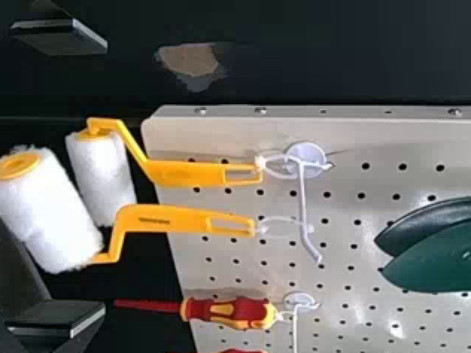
A vertical line sweeps across the photo from right to left. Which does it reach last, the yellow handle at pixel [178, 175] or the white roll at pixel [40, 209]?
the white roll
To push the white roll toward the yellow handle, which side of the white roll does my hand go on, left or right, from the camera's view?
left
If this photo were flipped left-to-right, on which side would the pegboard at pixel [418, 155] appear, left or right?
left
